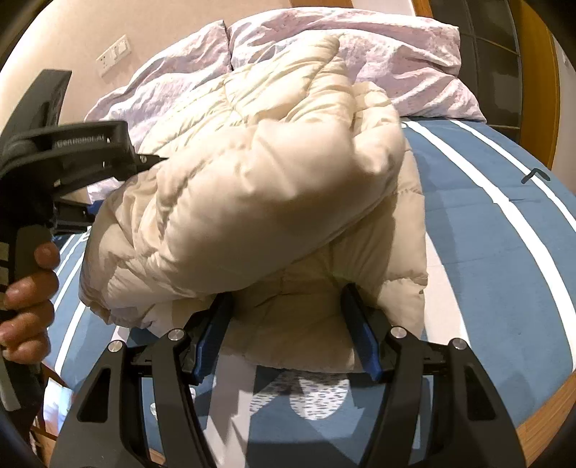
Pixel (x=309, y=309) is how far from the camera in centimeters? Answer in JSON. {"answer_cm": 10.9}
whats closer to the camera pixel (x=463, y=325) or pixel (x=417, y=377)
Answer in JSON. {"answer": "pixel (x=417, y=377)"}
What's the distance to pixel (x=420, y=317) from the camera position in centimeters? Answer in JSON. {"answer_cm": 8.2}
